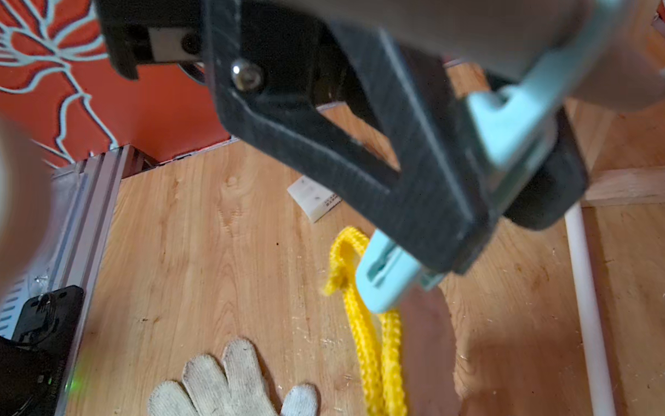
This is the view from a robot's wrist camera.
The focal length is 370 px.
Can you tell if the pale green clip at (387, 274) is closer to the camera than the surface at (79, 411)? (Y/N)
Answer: Y
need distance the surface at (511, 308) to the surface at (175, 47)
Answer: 29 centimeters
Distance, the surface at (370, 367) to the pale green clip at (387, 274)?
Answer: 3 centimeters
